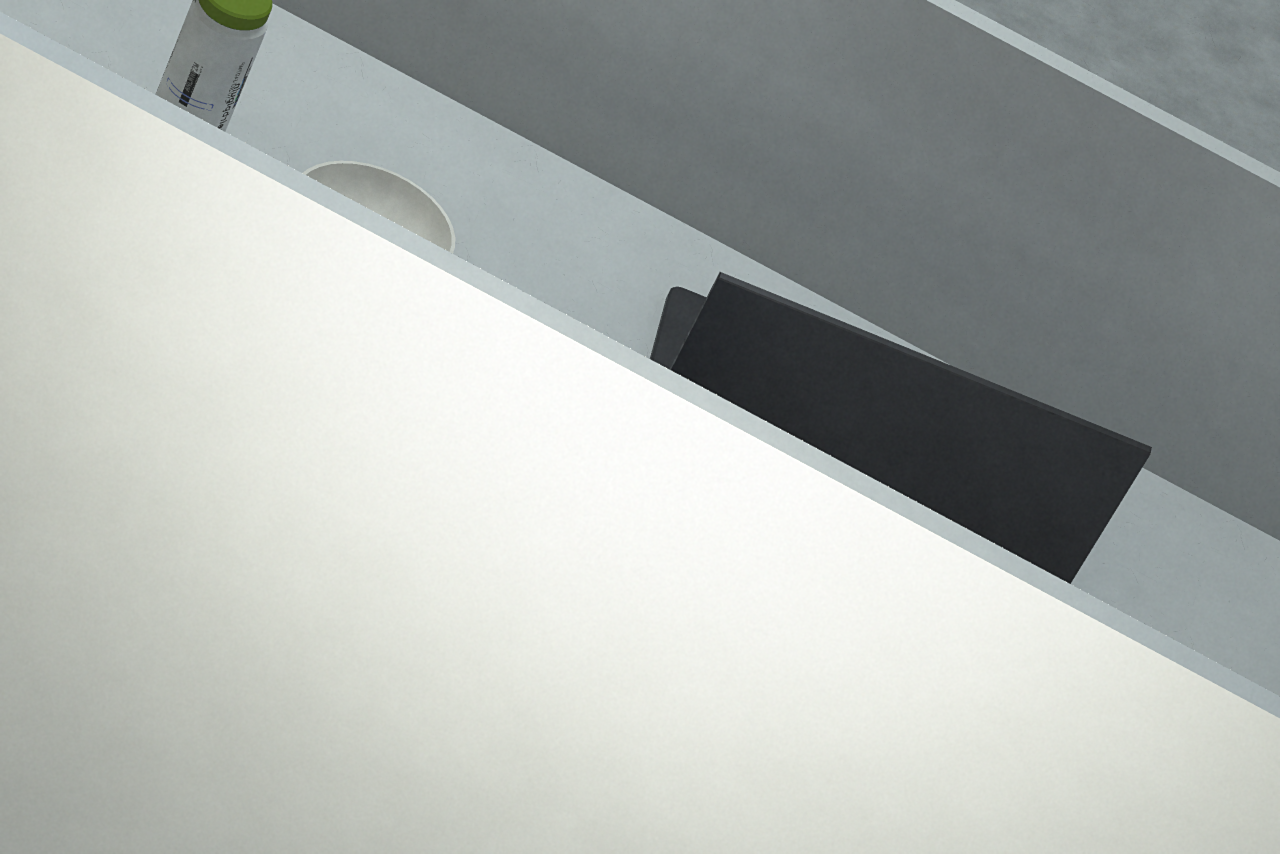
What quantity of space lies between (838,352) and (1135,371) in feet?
1.73

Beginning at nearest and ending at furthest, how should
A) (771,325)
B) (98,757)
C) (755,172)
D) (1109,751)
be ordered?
(1109,751) → (98,757) → (771,325) → (755,172)

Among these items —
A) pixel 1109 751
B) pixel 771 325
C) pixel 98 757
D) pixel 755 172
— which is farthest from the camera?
pixel 755 172

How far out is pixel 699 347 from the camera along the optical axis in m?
4.12

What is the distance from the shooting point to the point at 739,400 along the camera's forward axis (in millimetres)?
4145

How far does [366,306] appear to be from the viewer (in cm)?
345.2

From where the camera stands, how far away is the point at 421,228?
4317 mm

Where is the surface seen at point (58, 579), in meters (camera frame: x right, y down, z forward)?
(-0.383, 0.100, 3.652)

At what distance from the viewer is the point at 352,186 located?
4.32 m

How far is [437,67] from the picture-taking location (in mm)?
4616

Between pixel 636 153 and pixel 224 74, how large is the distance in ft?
1.51

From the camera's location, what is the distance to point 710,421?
3.41 metres

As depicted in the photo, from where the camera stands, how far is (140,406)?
3553 millimetres

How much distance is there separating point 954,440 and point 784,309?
0.17m

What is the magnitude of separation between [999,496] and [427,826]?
678mm

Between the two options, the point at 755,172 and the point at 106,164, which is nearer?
the point at 106,164

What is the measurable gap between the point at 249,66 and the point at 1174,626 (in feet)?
2.75

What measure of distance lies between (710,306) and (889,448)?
0.594ft

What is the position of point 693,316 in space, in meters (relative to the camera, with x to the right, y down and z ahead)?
(0.042, -0.087, 4.375)

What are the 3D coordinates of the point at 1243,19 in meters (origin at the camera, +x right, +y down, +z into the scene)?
(0.713, -0.482, 6.563)

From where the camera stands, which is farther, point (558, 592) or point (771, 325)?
point (771, 325)

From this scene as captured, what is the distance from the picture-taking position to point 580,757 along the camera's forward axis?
3587 millimetres
